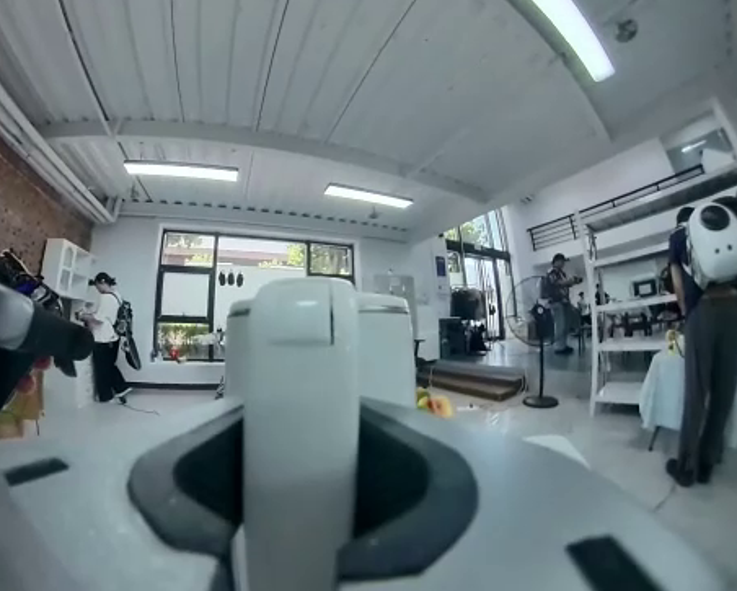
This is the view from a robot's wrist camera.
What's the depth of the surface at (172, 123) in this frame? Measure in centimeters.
approximately 145.6 cm
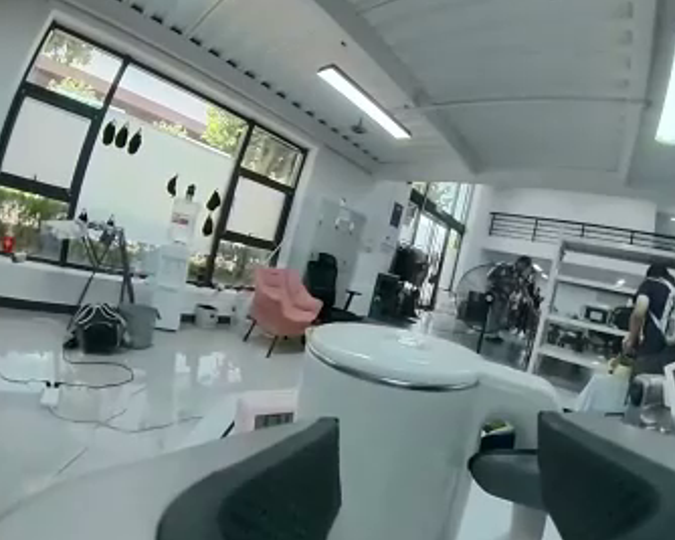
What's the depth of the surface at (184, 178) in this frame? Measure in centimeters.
approximately 344.6 cm
